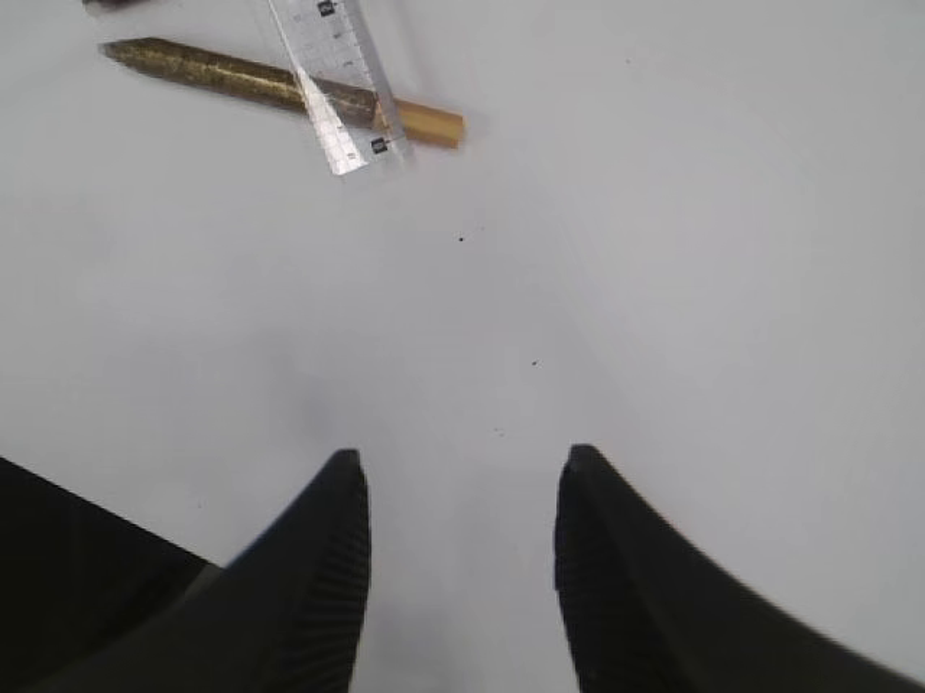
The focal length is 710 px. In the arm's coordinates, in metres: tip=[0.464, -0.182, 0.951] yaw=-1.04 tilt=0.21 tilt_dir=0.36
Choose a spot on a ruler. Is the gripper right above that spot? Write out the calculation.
Ruler: at (338, 71)
Spot straight below the gripper: (437, 293)
Error right in the image ≈ -0.035 m
Error up in the image ≈ 0.083 m
Image right, in the arm's axes = (cos(yaw), sin(yaw)) = (cos(-1.04), sin(-1.04)) = (0.506, -0.862)
Image up, in the arm's axes = (-sin(yaw), cos(yaw)) = (0.862, 0.506)
Move = error right × image right + error up × image up = -0.035 × (0.506, -0.862) + 0.083 × (0.862, 0.506) = (0.054, 0.072) m
New position = tip + move = (0.464, -0.182) + (0.054, 0.072) = (0.518, -0.110) m
Distance to move = √(0.054² + 0.072²) = 0.090 m
Lined up (within 0.02 m)? 0.090 ≥ 0.02, so no
